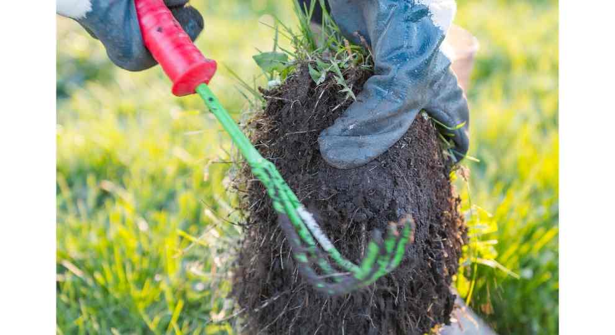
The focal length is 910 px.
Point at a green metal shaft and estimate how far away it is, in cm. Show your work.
Location: (297, 219)
Endpoints: (196, 91), (379, 277)
Apparent span = sqrt((379 - 196)**2 + (277 - 91)**2) = 261 px
True span ~ 16.5 cm
Depth = focal length * true span / apparent span = 910 * 16.5 / 261 = 57.5 cm
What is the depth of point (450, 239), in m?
0.700
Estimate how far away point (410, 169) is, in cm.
64.7
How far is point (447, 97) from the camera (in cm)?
67.6
